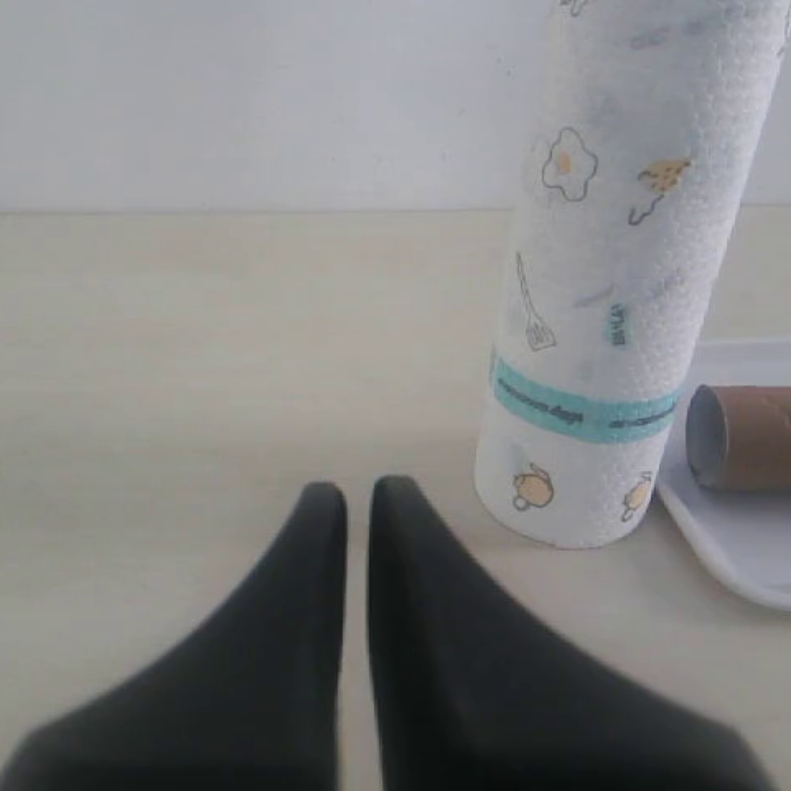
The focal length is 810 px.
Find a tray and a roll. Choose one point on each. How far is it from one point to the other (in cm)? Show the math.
Tray: pixel (781, 569), depth ≈ 35.2 cm
Roll: pixel (608, 297), depth ≈ 30.0 cm
Offset across the image ≈ 14.4 cm
Depth offset = 35.2 - 30.0 = 5.2 cm
Total distance = √(offset across the image² + depth offset²) = √(14.4² + 5.2²) = 15.3 cm
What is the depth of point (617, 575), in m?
0.350
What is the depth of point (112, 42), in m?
0.593
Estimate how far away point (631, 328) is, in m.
0.305
